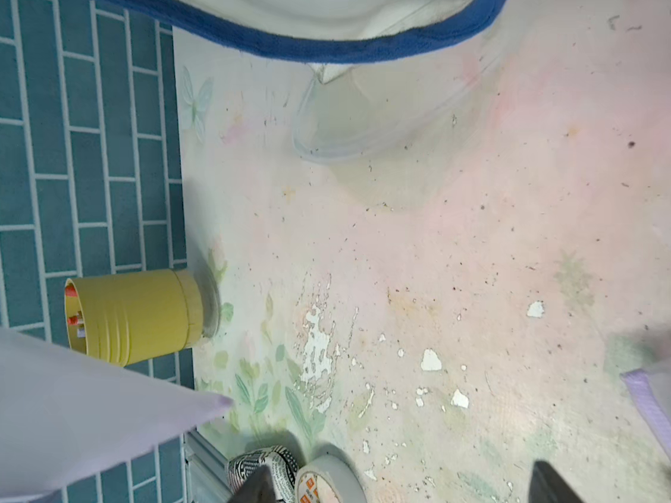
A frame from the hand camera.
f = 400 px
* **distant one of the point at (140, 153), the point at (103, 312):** The point at (140, 153).
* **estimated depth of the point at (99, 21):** 0.617 m.
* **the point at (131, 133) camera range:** 0.657 m.
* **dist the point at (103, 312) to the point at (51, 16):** 0.376 m.
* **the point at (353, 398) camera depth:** 0.393 m.
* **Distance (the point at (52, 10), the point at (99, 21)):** 0.051 m.
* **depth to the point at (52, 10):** 0.585 m.
